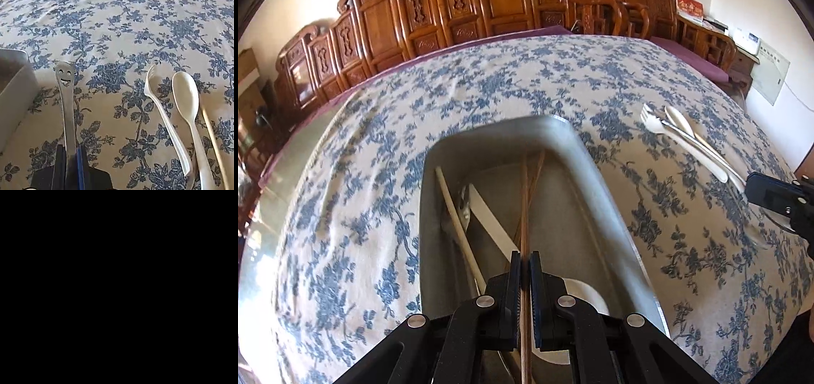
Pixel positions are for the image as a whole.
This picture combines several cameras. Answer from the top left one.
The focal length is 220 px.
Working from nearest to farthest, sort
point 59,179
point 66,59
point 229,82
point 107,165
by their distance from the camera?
point 59,179
point 107,165
point 229,82
point 66,59

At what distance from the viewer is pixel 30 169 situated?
0.195 metres

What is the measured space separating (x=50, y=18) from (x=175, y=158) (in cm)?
39.1

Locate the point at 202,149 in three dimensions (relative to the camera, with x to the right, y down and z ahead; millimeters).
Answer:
(89, 54, 205)

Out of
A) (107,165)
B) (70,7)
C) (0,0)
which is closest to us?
(107,165)

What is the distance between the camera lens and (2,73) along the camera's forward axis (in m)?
0.286

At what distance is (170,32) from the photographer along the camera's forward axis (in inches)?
15.04

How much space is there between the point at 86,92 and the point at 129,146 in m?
0.094

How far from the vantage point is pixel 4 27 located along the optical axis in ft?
1.397

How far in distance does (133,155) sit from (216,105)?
0.128 metres

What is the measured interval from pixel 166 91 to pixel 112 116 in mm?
79

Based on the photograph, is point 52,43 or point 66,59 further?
point 52,43

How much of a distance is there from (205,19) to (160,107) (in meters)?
0.293

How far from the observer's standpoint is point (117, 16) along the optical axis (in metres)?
0.432

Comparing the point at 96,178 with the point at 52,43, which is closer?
the point at 96,178

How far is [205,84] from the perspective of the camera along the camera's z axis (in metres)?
0.283

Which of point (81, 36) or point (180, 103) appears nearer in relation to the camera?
point (180, 103)

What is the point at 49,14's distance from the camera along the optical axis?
45.7 centimetres

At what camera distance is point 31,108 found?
25.4 centimetres

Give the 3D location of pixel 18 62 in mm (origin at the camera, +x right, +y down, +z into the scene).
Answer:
(-129, -45, 264)

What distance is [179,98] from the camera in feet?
0.826

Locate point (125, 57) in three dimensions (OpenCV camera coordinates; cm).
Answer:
(1.4, -5.6, 32.6)

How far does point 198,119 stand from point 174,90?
0.046 metres
